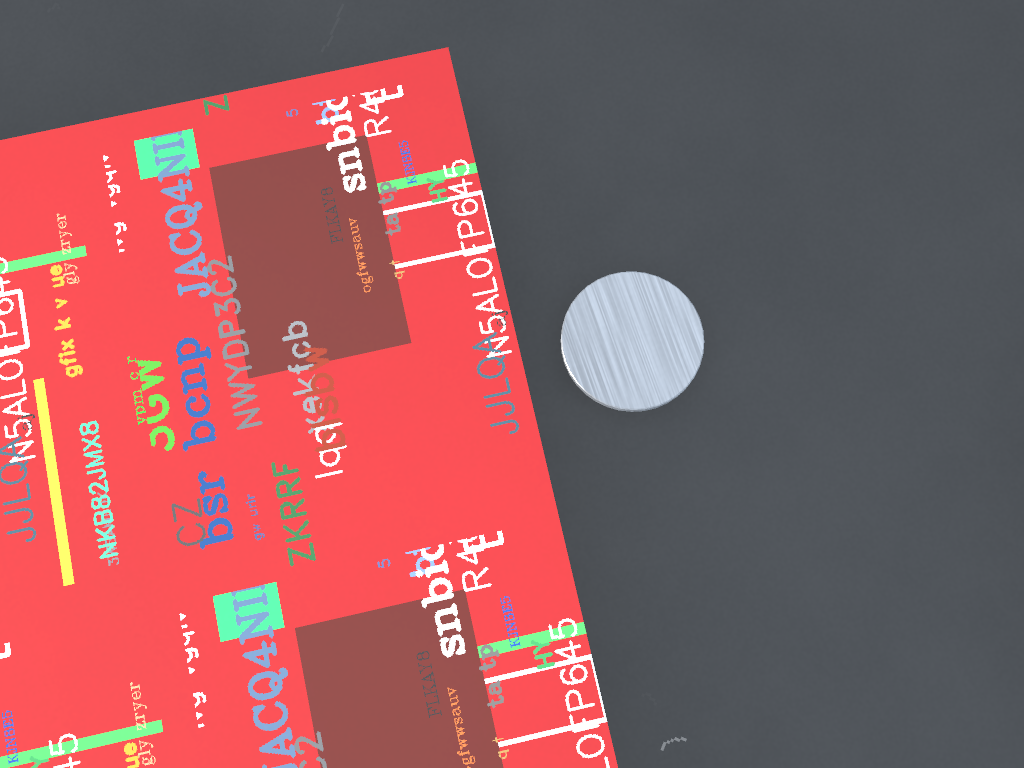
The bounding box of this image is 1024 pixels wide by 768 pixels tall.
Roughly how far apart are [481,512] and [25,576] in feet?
0.241

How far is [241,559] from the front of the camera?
0.669 feet

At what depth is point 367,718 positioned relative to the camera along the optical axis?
0.198 metres

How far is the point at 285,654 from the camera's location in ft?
0.658

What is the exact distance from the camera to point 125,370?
0.211m

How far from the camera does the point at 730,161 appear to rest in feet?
0.782

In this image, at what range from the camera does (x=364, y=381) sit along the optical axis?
0.210 meters

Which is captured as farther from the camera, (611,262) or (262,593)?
(611,262)

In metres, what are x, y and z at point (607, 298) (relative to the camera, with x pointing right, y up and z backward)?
(0.017, 0.015, -0.230)

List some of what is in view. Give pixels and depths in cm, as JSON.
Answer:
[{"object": "coin", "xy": [632, 341], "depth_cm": 22.9}]

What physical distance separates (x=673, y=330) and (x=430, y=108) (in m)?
0.058

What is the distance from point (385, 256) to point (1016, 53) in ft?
0.420

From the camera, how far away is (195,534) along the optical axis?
0.672ft

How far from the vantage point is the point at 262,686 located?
0.200 m

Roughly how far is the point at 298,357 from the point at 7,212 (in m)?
0.057

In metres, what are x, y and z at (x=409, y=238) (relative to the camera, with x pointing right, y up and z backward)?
(-0.017, 0.025, -0.216)
